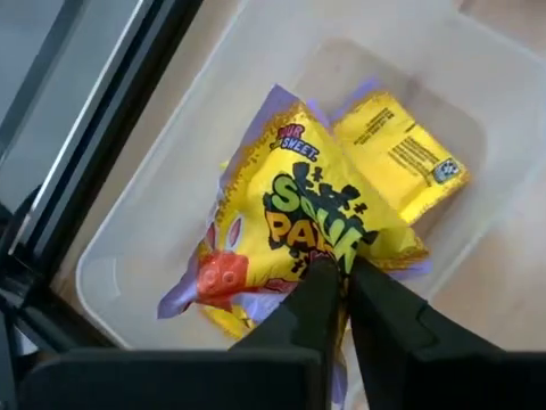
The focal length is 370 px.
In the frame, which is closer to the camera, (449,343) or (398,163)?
(449,343)

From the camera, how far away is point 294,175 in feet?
0.34

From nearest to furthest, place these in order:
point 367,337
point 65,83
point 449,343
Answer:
point 449,343 → point 367,337 → point 65,83

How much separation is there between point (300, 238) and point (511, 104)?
0.471ft

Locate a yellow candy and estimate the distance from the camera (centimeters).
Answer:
(312,222), 10.2 centimeters

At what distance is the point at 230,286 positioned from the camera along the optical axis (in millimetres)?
109

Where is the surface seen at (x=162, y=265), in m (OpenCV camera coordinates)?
(-0.068, 0.038, 0.234)

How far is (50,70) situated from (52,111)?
0.14 meters

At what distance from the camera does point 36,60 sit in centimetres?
135.1

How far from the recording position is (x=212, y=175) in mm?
224

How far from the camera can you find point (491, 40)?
175 mm

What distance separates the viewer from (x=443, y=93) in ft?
0.60

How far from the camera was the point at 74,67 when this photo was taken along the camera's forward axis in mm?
1298

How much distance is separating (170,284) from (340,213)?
0.536 feet

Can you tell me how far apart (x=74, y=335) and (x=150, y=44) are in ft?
0.59

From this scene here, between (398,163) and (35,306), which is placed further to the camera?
(35,306)

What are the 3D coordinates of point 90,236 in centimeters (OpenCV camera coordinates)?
(-11.8, 2.1, 25.2)

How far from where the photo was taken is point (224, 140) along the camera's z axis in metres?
0.22
